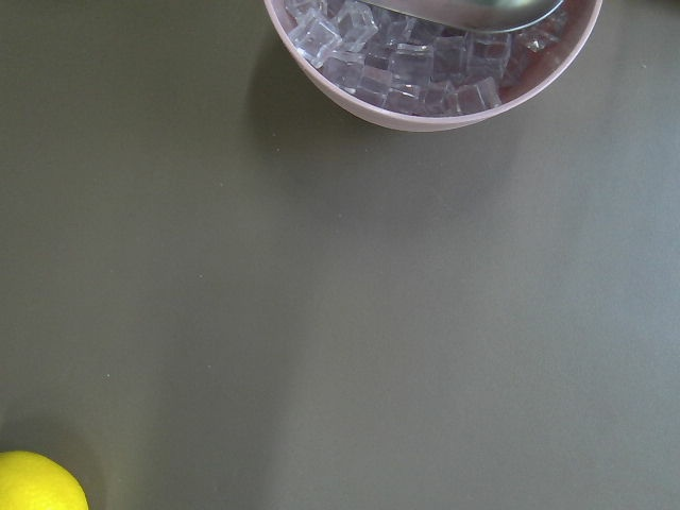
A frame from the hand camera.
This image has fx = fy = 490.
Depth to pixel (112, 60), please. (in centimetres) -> 36.6 centimetres, roughly.
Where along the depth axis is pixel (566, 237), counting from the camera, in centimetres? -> 36.2 centimetres or so.
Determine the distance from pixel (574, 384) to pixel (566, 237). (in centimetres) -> About 10.6 centimetres, straight-line.
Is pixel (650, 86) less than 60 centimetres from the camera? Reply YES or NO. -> YES
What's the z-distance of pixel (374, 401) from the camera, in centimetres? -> 35.1 centimetres.
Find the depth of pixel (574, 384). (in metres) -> Roughly 0.354 metres from the viewpoint.
